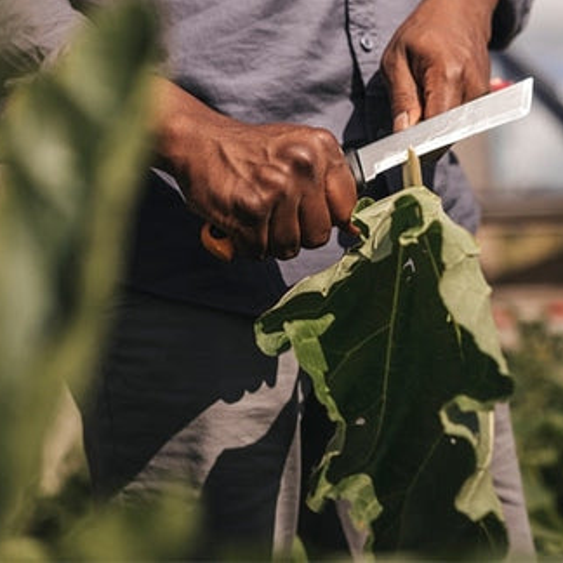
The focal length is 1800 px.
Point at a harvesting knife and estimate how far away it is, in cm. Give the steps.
Position in the image: (414, 141)
Opposite edges: (202, 242), (529, 89)
Apparent size = √((529 − 202)² + (242 − 89)²) = 361 px
Physical size ≈ 26.0 cm
Distance = focal length × physical size / apparent size = 1800 × 26.0 / 361 = 129.6 cm
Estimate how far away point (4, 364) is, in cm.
61.1
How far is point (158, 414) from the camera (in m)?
1.40
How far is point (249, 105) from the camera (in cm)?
143.5
